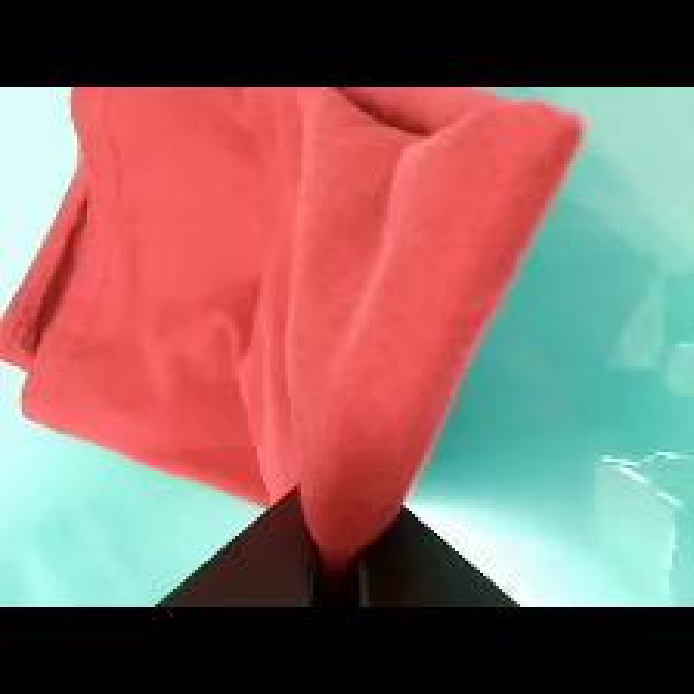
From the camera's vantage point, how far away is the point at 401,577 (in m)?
0.119

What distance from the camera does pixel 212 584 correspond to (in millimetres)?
112

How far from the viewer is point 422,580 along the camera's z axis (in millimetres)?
114

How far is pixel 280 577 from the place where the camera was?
0.114m

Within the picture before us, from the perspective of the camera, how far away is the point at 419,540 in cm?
12.9

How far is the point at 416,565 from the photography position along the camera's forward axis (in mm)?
120

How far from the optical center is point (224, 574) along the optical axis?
11.6cm

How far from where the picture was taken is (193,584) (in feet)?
0.362

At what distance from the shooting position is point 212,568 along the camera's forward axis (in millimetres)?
115
